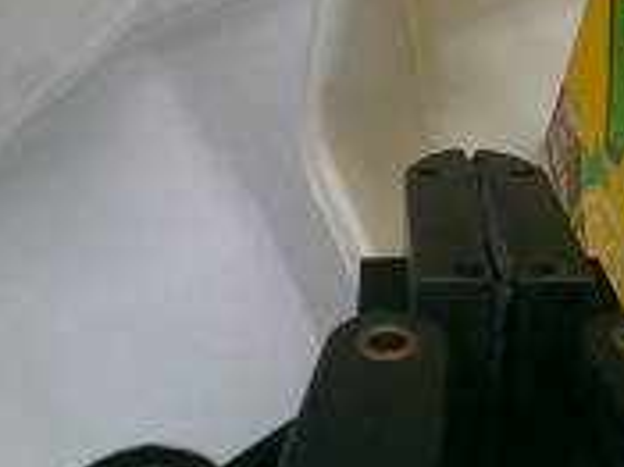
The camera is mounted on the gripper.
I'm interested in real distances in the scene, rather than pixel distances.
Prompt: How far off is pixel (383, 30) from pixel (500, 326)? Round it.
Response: roughly 7 cm

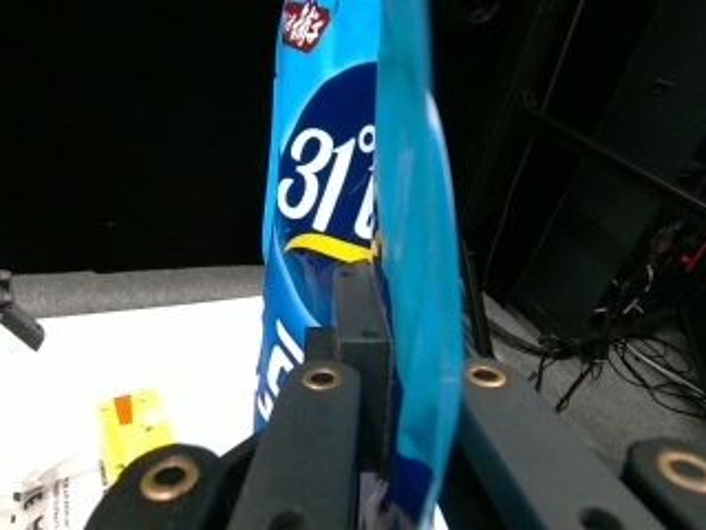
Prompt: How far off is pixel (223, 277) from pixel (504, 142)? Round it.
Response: roughly 89 cm

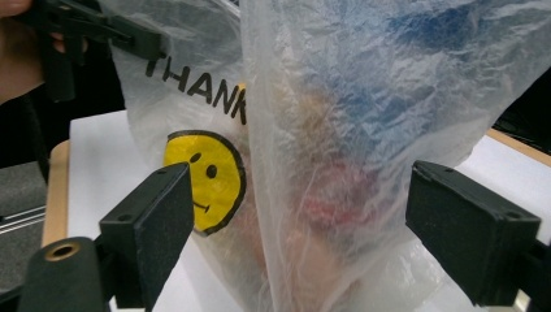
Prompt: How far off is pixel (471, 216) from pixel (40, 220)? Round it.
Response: roughly 142 cm

